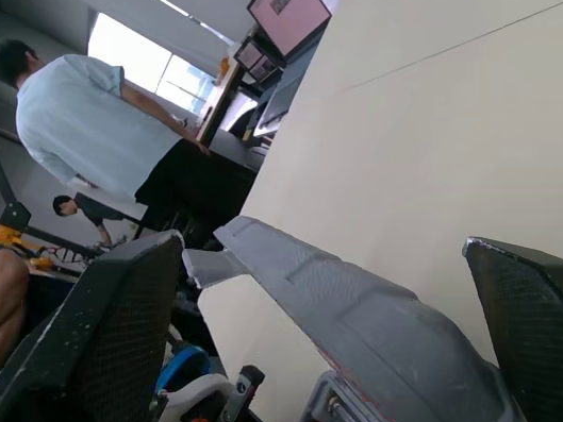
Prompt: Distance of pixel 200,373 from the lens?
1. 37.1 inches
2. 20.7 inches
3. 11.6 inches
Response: 3

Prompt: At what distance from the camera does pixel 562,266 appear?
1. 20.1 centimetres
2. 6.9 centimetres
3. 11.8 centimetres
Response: 2

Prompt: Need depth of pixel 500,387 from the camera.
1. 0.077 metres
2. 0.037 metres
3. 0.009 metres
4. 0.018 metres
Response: 1

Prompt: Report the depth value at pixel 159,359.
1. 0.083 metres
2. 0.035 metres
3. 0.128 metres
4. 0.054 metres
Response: 1

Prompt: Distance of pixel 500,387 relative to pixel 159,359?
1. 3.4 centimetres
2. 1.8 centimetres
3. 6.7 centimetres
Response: 3

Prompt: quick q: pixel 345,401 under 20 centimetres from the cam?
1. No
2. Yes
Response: 1

